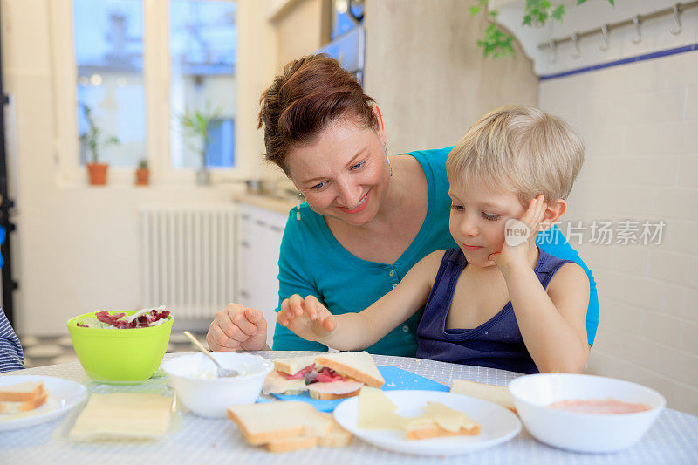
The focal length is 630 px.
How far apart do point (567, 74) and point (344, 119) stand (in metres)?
1.44

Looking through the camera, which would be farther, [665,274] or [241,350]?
[665,274]

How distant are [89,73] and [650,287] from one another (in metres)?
3.63

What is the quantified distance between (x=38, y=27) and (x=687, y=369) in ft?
13.0

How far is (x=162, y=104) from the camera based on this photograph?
4.28m

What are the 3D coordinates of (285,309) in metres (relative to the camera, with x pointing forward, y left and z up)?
(1.12, 0.11, -0.14)

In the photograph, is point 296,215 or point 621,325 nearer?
point 296,215

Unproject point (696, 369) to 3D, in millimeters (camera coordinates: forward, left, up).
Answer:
(1917, -1064, -419)

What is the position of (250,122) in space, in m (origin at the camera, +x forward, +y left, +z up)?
(4.55, 0.71, 0.80)

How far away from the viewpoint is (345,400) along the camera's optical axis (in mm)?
893

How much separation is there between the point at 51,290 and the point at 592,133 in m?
3.45

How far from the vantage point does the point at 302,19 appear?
12.2ft

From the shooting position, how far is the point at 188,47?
4328 millimetres

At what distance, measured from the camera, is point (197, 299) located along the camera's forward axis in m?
4.28

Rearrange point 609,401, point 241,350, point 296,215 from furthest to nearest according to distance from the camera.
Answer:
point 296,215 > point 241,350 > point 609,401

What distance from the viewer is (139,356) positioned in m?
0.99

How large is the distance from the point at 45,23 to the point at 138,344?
3.63 m

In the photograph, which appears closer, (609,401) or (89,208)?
(609,401)

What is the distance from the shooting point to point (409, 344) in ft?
5.04

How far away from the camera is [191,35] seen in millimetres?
4336

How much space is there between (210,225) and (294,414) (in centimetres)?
352

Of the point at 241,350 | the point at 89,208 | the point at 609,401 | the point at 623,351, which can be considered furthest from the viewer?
the point at 89,208

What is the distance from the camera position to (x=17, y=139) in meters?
3.93
